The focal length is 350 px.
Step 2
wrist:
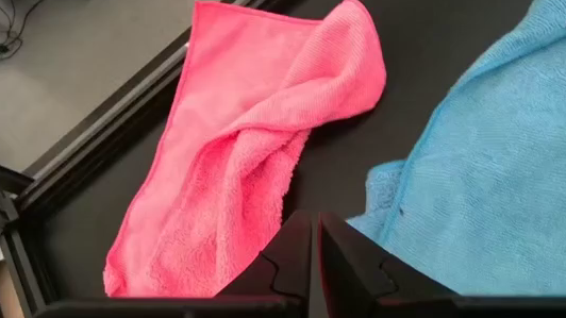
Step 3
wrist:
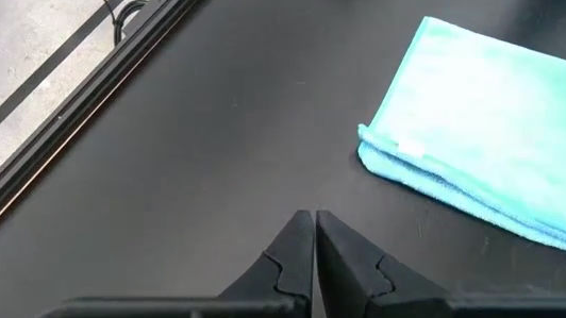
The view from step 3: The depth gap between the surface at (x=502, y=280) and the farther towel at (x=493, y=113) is 0.055m.
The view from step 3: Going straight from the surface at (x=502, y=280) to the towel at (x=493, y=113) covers 0.155m.
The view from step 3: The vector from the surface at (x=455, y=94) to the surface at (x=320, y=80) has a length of 0.135m.
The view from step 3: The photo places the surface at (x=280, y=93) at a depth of 0.364m.
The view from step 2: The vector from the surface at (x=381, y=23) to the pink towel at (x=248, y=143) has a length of 0.172m.
